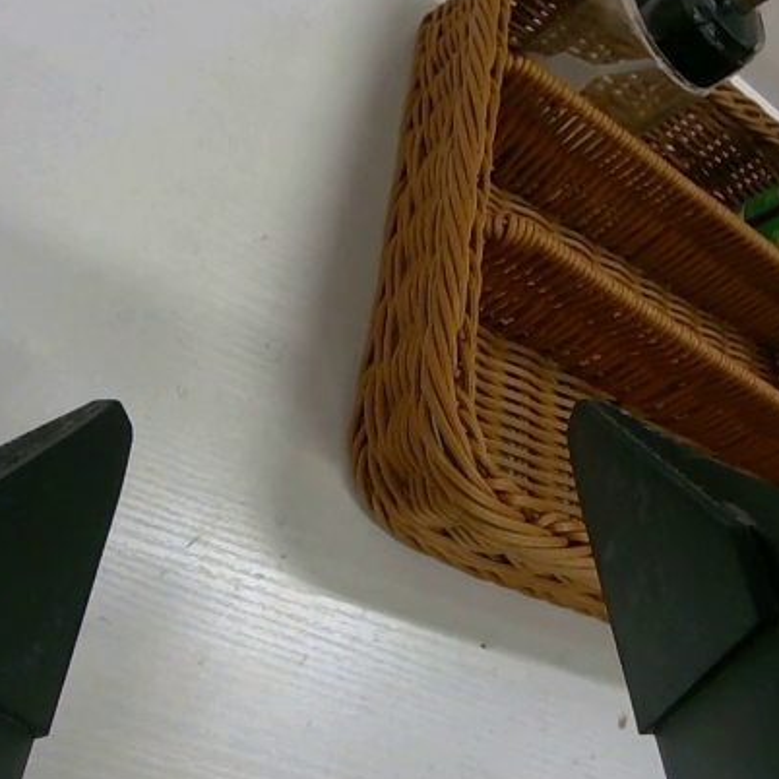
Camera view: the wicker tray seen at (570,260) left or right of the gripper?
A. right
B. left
A
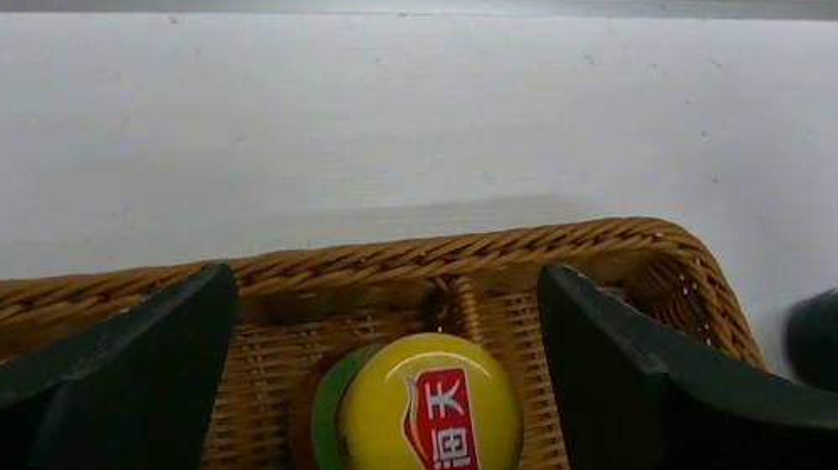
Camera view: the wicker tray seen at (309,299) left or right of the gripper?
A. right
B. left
B
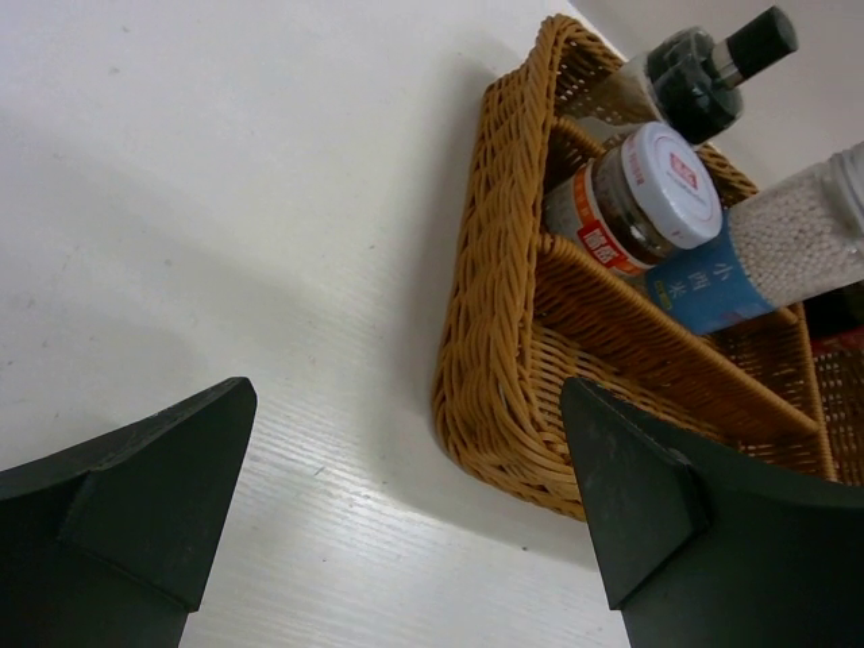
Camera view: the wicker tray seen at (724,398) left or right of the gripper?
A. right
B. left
A
